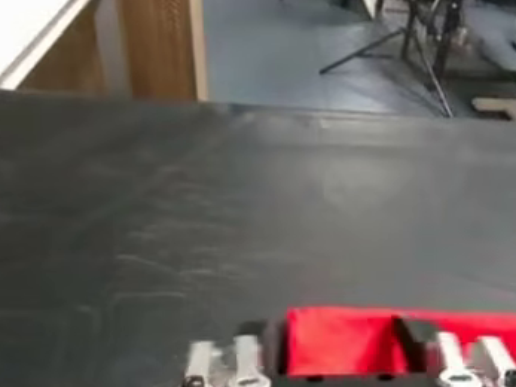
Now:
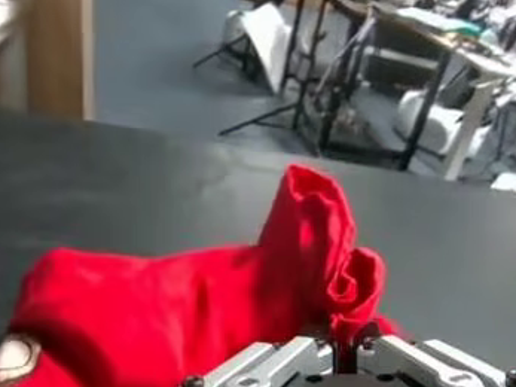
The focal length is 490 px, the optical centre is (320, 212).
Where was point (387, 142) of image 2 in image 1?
[508, 61]
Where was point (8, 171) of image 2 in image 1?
[148, 220]
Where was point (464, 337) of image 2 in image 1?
out of view
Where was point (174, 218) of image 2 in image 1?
[433, 283]
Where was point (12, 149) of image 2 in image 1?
[146, 173]
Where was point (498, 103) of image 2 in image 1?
out of view
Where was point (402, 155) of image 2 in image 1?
out of view
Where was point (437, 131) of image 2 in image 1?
out of view
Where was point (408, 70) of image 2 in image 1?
out of view
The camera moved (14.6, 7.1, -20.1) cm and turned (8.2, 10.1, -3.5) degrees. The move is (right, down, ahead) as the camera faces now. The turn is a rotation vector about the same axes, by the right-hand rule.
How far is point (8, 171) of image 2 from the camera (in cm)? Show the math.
Same point in image 1: (148, 220)
Lens distortion: small
Corrected for the turn = (148, 220) rotated by (-8.2, -10.1, 3.5) degrees = (38, 280)
Shift in y = 280 - 171 = 109 px
Pixels from centre = 280 - 212 = 68 px
Depth = (focal length × move down - pixels from centre × move ahead) / shift = (490 × 7.1 - 68 × (-20.1)) / 109 = (3479 - (-1366.8)) / 109 = 4845.8 / 109 = 44.5 cm
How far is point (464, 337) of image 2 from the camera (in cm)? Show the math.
Same point in image 1: out of view, so can't triangulate
Depth ≈ 42.5 cm
